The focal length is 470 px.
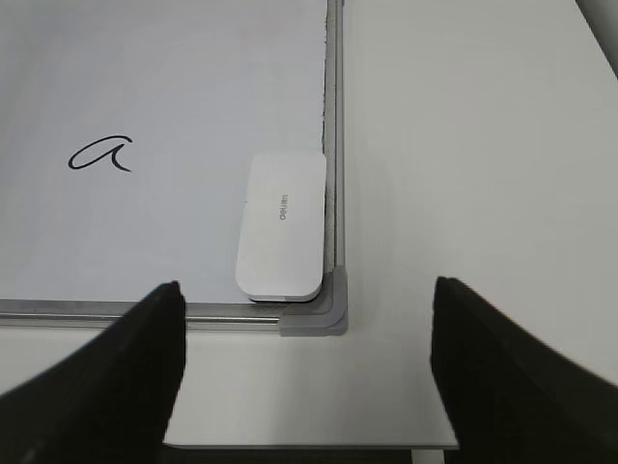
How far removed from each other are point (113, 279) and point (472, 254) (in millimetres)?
270

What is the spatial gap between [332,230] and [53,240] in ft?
0.730

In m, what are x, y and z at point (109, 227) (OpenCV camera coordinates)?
(-0.163, 0.011, 0.385)

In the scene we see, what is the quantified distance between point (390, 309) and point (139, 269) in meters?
0.190

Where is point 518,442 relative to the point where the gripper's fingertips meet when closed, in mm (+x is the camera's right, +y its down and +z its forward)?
(34, 11, -44)

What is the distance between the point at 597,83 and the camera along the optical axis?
0.459 meters

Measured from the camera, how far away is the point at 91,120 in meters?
0.461

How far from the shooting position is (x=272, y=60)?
500 mm

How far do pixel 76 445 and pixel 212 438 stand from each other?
0.834ft

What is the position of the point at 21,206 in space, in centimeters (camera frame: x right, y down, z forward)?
(-24.5, -0.7, 40.4)

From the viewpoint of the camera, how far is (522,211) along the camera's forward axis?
38.0 centimetres

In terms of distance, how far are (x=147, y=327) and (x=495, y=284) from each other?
302 millimetres

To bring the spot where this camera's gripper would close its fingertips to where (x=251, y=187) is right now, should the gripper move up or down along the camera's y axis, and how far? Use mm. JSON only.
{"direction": "up", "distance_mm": 46}

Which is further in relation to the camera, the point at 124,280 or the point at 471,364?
the point at 124,280

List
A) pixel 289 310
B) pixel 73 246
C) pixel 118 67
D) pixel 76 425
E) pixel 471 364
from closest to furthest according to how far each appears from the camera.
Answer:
1. pixel 76 425
2. pixel 471 364
3. pixel 289 310
4. pixel 73 246
5. pixel 118 67

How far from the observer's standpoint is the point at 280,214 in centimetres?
34.1

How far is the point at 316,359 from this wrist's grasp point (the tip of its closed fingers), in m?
0.212

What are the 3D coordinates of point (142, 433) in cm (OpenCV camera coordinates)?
(-3.3, 4.2, 9.3)

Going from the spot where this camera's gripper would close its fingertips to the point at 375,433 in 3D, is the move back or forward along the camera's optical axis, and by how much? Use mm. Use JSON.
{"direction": "forward", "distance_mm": 172}

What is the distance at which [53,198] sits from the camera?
40.7 cm

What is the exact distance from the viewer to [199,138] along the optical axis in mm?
439

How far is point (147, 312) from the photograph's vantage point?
99 mm

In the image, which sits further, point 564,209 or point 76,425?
point 564,209

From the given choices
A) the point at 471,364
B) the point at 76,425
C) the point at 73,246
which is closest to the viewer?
the point at 76,425

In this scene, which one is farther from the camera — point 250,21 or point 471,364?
point 250,21

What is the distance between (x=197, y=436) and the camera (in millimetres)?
296
